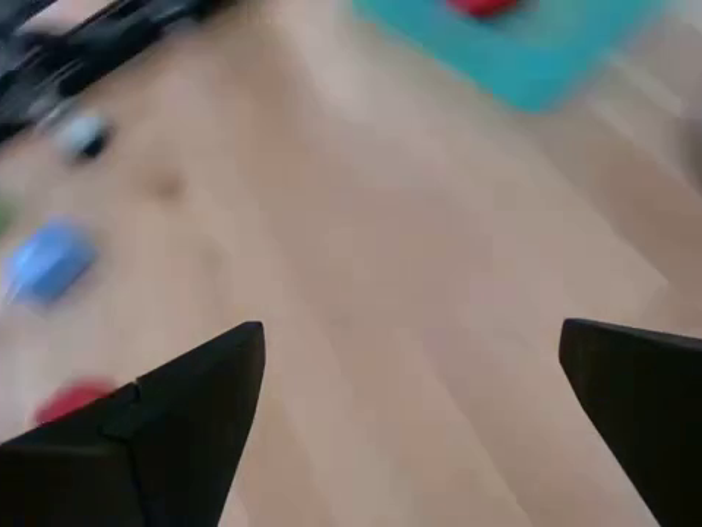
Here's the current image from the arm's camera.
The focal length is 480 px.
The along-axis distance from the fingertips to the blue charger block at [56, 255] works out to 25.9 centimeters.
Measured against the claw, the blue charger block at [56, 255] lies left.
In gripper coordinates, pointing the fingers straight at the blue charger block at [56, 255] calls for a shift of 26.5 centimeters left and 7.2 centimeters down.
